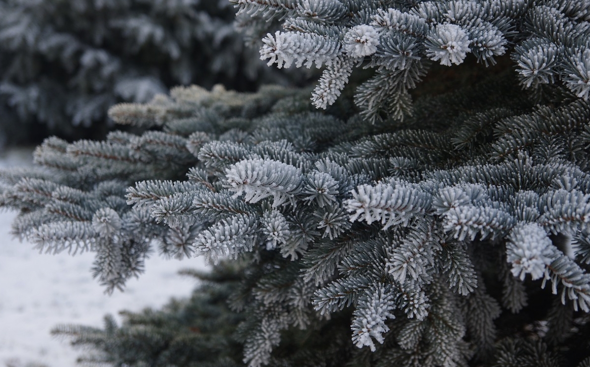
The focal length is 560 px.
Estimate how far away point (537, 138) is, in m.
0.64
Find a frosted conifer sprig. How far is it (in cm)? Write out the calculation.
Pixel: (264, 180)
Edges: (226, 177), (301, 184)
Span in pixels = sqrt((301 - 226)^2 + (184 - 177)^2) = 75 px
Physical span ≈ 7.8 cm
Depth = focal length * physical span / span in pixels = 560 * 7.8 / 75 = 58.2 cm
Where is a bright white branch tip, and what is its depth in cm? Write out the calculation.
Pixel: (298, 49)
Edges: (260, 49), (339, 49)
Span in pixels = 339 - 260 = 79 px
Physical span ≈ 8.2 cm
Depth = focal length * physical span / span in pixels = 560 * 8.2 / 79 = 58.1 cm
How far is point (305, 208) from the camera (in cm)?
64.4
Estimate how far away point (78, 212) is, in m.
0.73
